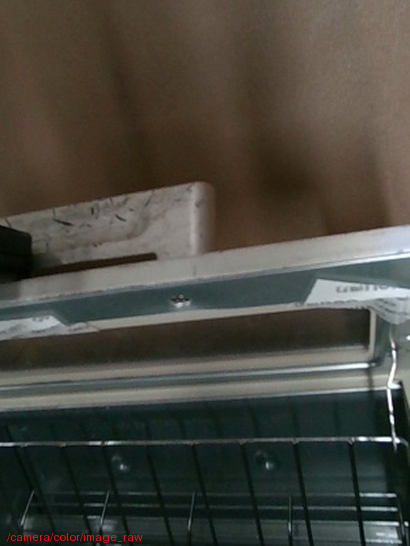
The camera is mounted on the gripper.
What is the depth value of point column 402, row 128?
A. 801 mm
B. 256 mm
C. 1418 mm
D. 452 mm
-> B
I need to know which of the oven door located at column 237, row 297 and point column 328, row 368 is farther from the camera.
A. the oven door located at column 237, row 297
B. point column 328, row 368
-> B
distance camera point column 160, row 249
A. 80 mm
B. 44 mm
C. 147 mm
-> C
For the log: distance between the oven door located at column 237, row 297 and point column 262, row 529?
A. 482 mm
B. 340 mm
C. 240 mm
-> C
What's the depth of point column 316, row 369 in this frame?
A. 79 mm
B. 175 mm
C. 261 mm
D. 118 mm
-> C
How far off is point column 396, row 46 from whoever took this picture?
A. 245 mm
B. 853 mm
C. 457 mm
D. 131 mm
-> A
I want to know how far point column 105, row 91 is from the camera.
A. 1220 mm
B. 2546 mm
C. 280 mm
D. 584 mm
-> C
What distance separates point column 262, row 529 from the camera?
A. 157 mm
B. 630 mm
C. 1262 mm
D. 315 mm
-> D
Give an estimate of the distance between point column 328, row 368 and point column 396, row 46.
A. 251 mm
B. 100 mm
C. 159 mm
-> C
